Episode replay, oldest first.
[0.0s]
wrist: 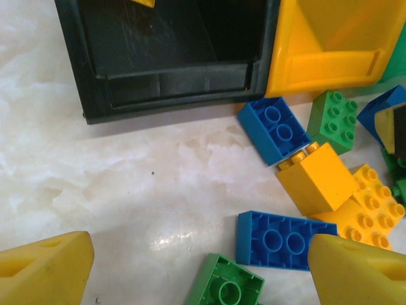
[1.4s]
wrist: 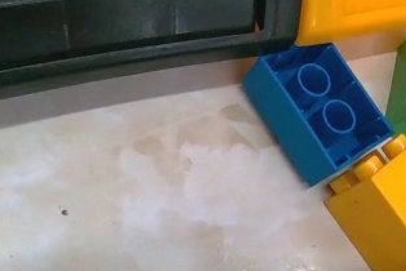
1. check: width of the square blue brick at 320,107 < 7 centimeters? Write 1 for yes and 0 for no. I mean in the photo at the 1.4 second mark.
1
